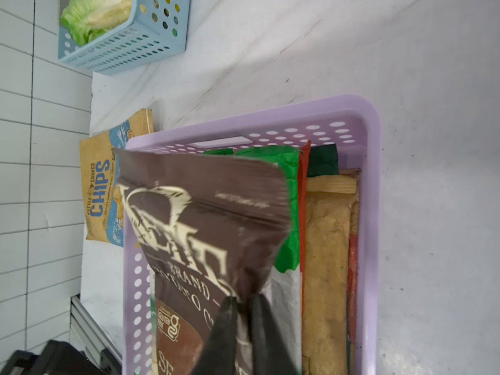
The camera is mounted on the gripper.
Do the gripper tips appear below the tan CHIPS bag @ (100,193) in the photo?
Yes.
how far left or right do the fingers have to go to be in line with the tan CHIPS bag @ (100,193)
It's 0.292 m to the left.
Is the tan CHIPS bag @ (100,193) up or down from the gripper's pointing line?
In the gripper's frame, pointing straight at the tan CHIPS bag @ (100,193) requires the gripper to move down.
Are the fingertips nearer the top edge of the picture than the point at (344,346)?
Yes.
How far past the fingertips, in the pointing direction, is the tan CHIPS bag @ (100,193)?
The tan CHIPS bag @ (100,193) is 0.309 m ahead.
